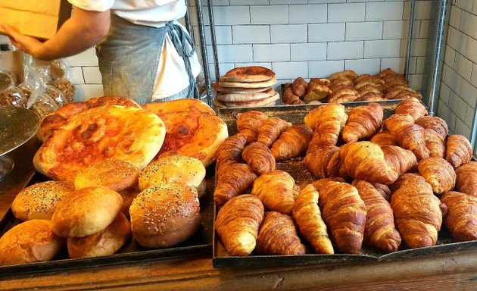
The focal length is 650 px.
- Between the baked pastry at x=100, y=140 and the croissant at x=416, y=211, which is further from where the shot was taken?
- the baked pastry
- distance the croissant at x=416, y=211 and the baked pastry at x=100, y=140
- ~0.68 metres
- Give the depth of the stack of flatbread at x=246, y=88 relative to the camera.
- ~2.25 metres
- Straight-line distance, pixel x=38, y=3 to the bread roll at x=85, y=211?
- ~0.67 metres
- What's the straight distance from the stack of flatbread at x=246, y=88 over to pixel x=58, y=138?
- ~0.95 metres
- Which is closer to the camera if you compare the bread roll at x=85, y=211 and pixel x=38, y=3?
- the bread roll at x=85, y=211
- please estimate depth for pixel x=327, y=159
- ~1.24 metres
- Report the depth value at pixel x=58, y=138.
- ~1.41 metres
